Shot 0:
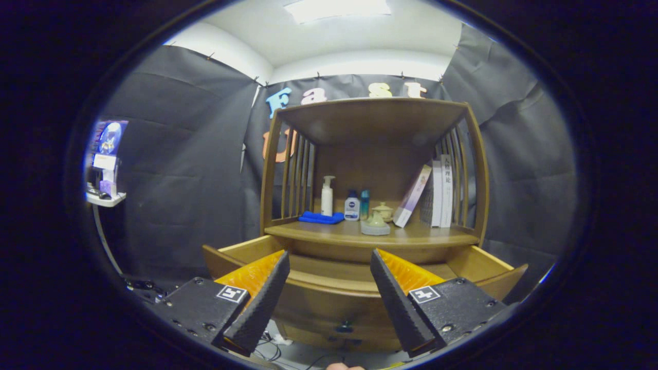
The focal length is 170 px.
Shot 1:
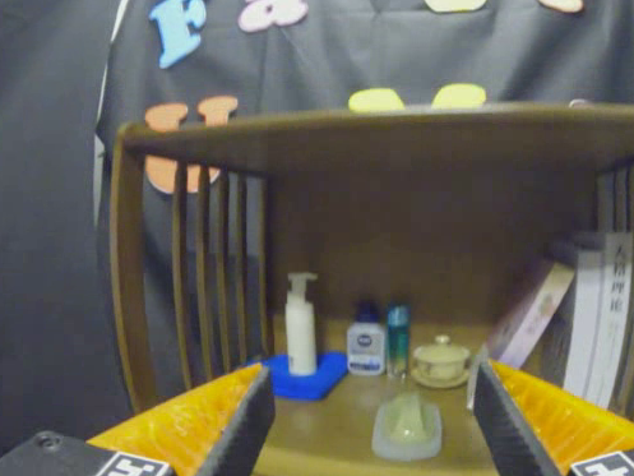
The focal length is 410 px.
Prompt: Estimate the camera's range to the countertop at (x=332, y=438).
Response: 43 centimeters.

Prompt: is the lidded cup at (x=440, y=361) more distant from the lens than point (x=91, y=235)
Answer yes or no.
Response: No.

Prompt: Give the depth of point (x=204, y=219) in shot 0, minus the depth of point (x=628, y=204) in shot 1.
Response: 45 centimeters.

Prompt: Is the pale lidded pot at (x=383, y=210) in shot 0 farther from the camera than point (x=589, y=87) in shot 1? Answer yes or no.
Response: No.

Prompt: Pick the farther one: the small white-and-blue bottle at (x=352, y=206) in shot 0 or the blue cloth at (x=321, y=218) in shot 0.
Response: The small white-and-blue bottle.

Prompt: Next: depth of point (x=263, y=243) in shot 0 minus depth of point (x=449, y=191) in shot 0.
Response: -8 centimeters.

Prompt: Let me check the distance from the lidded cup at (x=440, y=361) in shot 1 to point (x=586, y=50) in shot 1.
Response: 101 centimeters.

